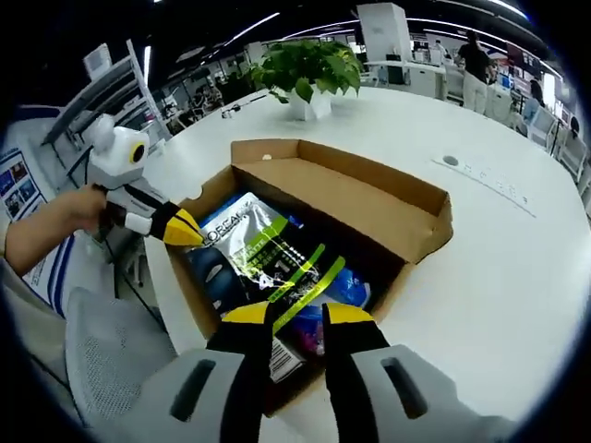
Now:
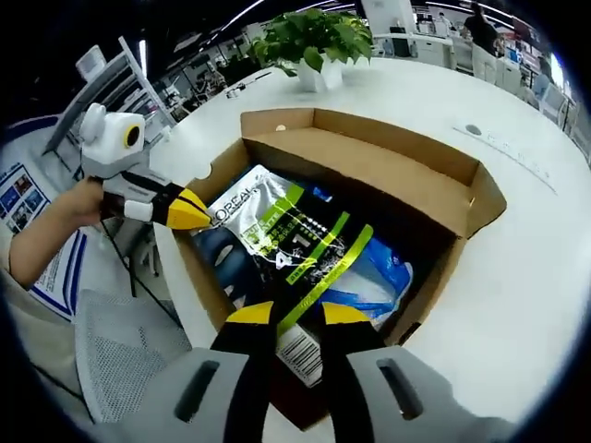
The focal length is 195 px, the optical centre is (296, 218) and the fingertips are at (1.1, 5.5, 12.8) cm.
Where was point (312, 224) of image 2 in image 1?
[293, 252]
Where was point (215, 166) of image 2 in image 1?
[206, 188]
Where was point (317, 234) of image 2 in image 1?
[296, 262]
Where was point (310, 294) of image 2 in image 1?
[287, 312]
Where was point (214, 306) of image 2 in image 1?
[203, 318]
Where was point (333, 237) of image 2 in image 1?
[310, 265]
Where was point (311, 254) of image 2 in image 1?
[290, 278]
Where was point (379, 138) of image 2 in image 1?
[355, 171]
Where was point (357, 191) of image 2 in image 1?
[326, 222]
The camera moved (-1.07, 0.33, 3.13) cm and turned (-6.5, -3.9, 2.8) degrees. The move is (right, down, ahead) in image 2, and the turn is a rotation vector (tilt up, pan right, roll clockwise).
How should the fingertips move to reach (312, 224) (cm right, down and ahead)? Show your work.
Same point in image 1: (293, 252)
Lens distortion: small
Without the rotation = (293, 252) rotated by (6.5, 3.9, -2.8) degrees = (307, 229)
Disparity in x = 307 - 312 = -5 px, too small to triangulate
Depth: about 16.2 cm
Right of the camera = (x - centre x) * depth / focal length = (312 - 296) * 16.2 / 195 = 1.3 cm
Down from the camera = (y - centre y) * depth / focal length = (224 - 218) * 16.2 / 195 = 0.5 cm
Offset = (right, down, depth) - fingertips = (1.3, 0.5, 16.2) - (1.1, 5.5, 12.8) = (0.2, -5.0, 3.4) cm
If I closed now, would that point be between the fingertips? no
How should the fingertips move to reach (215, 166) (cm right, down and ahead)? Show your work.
Same point in image 1: (206, 188)
Lens distortion: small
Without the rotation = (206, 188) rotated by (6.5, 3.9, -2.8) degrees = (218, 170)
Disparity in y = 170 - 166 = 4 px, too small to triangulate
Depth: about 25.4 cm
Right of the camera: about -11.5 cm
Down from the camera: about -7.3 cm
Offset = (right, down, depth) - fingertips = (-11.5, -7.3, 25.4) - (1.1, 5.5, 12.8) = (-12.6, -12.8, 12.6) cm
If I closed now, would that point be between the fingertips? no
